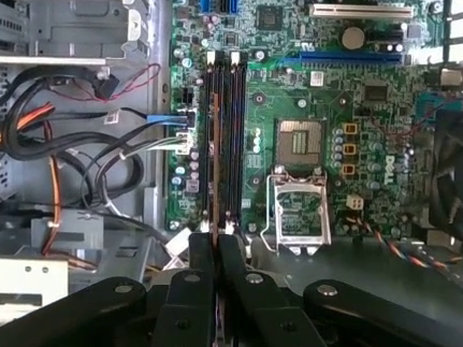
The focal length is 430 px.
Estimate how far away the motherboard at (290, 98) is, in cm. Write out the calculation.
True size ≈ 24.5 cm
Opposite edges: (171, 94), (461, 106)
Apparent size = √((461 − 171)² + (106 − 94)²) = 290 px
Distance = focal length × true size / apparent size = 430 × 24.5 / 290 = 36.3 cm
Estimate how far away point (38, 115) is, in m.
0.347
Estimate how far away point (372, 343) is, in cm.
9.5
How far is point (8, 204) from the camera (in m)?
0.369
